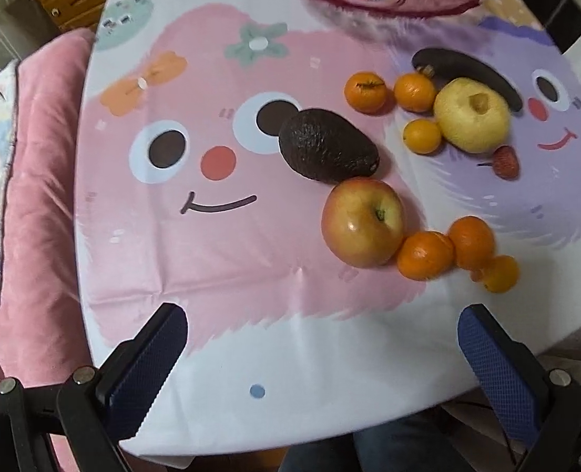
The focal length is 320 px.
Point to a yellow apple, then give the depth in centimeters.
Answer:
(472, 115), 22.3 centimeters

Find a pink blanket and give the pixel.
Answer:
(37, 196)

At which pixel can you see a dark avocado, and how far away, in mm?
[327,146], 230 mm

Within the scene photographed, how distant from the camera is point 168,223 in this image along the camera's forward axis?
0.907ft

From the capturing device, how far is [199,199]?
0.279m

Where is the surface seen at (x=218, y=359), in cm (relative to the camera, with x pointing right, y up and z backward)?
(-6.1, -10.3, -25.2)

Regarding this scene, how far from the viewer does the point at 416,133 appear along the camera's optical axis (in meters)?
0.254

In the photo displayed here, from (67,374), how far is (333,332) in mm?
459

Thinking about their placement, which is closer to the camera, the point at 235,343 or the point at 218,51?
the point at 235,343

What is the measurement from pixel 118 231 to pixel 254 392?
18.9 centimetres

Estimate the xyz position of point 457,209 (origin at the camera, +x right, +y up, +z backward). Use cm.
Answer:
(15.0, 2.2, -26.4)

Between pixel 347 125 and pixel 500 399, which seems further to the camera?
pixel 347 125

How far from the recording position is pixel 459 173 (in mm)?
270

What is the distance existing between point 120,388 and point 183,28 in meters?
0.397

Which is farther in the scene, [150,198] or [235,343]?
[150,198]

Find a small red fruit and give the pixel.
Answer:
[506,162]

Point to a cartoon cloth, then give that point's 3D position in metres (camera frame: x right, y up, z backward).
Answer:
(195, 227), at (-0.083, 0.007, -0.275)

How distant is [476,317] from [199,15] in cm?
42.4

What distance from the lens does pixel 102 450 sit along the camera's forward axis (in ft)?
0.162

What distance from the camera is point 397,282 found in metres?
0.256

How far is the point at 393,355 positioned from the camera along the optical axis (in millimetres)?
245

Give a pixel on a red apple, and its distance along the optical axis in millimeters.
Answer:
(363, 222), 211 millimeters

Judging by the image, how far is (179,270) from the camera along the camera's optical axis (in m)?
0.268
